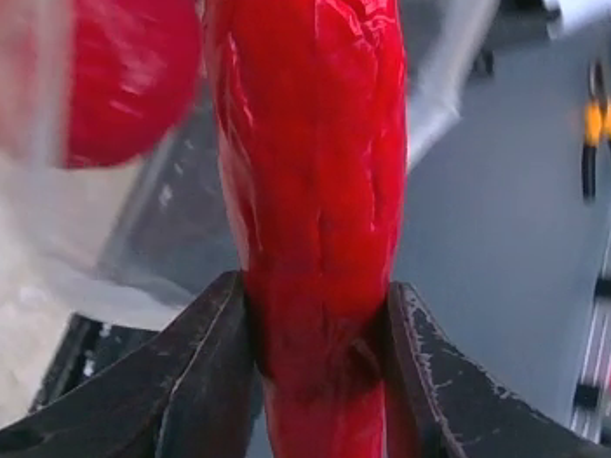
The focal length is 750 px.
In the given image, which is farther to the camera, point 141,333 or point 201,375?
point 141,333

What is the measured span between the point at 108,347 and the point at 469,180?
320 millimetres

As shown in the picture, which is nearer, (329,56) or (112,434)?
(112,434)

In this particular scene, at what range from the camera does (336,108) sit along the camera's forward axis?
0.103 m

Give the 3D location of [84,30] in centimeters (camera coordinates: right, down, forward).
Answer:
(-5.9, -5.4, 20.2)

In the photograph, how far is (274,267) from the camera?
119 millimetres

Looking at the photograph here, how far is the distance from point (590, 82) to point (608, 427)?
34.5 centimetres

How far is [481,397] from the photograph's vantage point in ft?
0.283

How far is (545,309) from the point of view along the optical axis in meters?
0.677

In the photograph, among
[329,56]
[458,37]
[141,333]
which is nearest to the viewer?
[329,56]

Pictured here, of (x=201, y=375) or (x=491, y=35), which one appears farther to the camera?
(x=491, y=35)

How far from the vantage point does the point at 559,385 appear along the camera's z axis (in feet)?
2.319

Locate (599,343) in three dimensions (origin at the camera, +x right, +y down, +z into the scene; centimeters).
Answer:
(30.2, 11.7, 76.0)

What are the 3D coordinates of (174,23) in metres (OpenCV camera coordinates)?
(-0.038, -0.060, 0.218)

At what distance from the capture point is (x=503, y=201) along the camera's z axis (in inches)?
24.35

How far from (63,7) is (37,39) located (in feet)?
0.035

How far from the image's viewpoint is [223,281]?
13.5cm

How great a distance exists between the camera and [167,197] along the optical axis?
0.386 m

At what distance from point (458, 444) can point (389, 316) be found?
0.050 m

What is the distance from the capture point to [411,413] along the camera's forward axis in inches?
3.39

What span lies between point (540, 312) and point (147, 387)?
625 mm

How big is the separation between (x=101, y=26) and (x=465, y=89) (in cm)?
41.1

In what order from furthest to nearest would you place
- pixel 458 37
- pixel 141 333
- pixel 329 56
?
pixel 141 333, pixel 458 37, pixel 329 56
